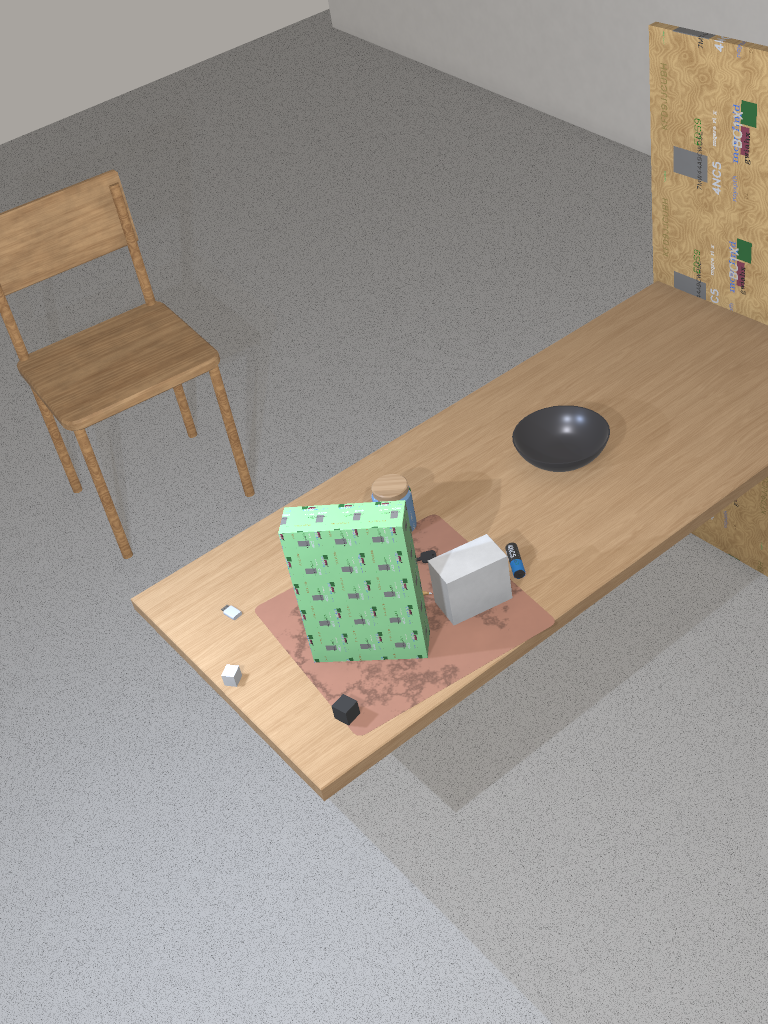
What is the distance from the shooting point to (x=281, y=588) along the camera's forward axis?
2.127 meters

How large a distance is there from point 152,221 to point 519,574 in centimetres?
334.8

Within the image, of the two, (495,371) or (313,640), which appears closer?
(313,640)

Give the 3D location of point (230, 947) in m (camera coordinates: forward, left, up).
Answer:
(2.383, 0.296, -0.840)

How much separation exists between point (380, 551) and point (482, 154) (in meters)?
3.474

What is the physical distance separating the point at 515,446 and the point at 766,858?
3.035ft

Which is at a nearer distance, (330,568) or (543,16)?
(330,568)

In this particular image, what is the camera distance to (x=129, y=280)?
4.569 metres

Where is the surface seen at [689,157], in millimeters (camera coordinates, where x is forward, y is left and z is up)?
(2445, -605, 702)

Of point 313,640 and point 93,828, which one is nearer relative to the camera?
point 313,640

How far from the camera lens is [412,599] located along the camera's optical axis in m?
1.866

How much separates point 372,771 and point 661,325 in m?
1.123

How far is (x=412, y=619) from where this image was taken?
1894mm

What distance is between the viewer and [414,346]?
392.0 cm

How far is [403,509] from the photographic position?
179.9cm

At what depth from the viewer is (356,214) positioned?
469.3cm

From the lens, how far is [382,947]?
233.3cm
